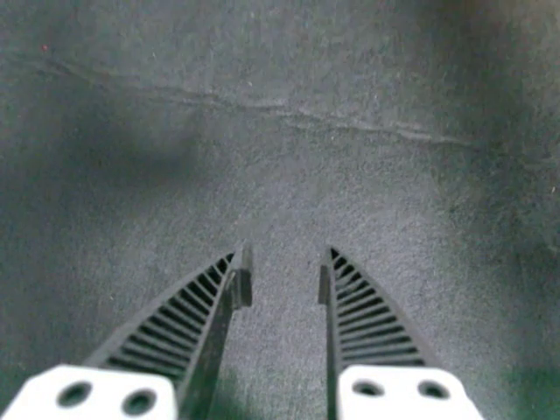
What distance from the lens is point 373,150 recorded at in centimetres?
21.9

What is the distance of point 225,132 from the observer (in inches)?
8.72

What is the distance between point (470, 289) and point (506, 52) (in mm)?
133

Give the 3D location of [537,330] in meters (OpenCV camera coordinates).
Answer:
(0.139, 0.066, 0.210)

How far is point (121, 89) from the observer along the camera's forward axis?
0.736 feet

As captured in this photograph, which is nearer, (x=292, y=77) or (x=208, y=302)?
(x=208, y=302)

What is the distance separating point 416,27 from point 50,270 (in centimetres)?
24.3

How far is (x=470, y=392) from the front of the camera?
8.15 inches

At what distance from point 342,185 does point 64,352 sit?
17.3 cm

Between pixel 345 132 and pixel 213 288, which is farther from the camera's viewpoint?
pixel 345 132

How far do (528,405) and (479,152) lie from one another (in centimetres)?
13.5

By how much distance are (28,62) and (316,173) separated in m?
0.17

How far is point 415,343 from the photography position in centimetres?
8.7

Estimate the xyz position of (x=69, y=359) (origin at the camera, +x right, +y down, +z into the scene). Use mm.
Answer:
(-108, 81, 212)

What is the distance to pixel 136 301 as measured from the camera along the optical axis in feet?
0.70

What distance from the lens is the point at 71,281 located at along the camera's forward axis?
215 mm

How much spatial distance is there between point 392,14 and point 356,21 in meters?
0.02

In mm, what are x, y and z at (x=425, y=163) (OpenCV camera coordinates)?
(83, -23, 218)

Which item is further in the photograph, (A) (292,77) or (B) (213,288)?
(A) (292,77)

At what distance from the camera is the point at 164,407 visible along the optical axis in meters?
0.07

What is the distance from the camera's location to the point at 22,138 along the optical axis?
0.22 meters
